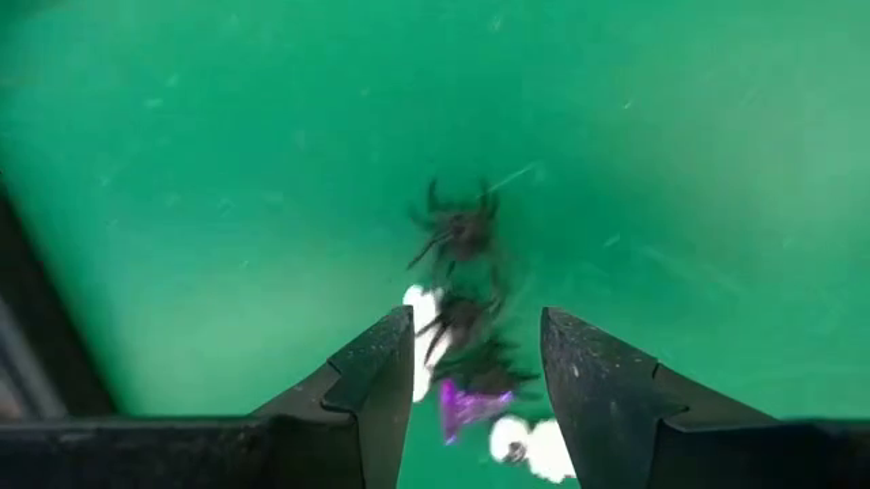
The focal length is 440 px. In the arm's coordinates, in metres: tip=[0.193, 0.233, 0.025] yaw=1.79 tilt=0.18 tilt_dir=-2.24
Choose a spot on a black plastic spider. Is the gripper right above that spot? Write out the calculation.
Black plastic spider: at (460, 226)
Spot straight below the gripper: (482, 290)
Offset right in the image ≈ -0.007 m
Offset up in the image ≈ 0.020 m
Image right, in the arm's axes = (cos(yaw), sin(yaw)) = (cos(1.79), sin(1.79)) = (-0.217, 0.976)
Image up, in the arm's axes = (-sin(yaw), cos(yaw)) = (-0.976, -0.217)
Move = offset right × image right + offset up × image up = -0.007 × (-0.217, 0.976) + 0.020 × (-0.976, -0.217) = (-0.018, -0.011) m
Goal = tip + move = (0.193, 0.233) + (-0.018, -0.011) = (0.175, 0.222) m
Distance to move = √((-0.018)² + (-0.011)²) = 0.021 m
Lined up (within 0.02 m)? 0.021 ≥ 0.02, so no
